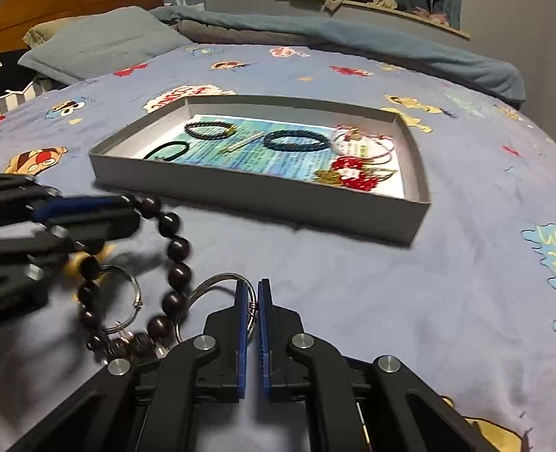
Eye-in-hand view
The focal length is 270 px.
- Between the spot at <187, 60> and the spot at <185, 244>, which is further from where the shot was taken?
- the spot at <187, 60>
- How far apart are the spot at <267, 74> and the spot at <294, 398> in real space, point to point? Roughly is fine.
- 64 centimeters
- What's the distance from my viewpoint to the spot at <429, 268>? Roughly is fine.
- 16 centimeters
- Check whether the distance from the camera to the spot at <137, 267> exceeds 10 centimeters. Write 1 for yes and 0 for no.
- 1
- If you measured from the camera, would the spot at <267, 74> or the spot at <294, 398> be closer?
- the spot at <294, 398>
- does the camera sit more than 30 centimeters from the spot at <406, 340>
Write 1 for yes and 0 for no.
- 0
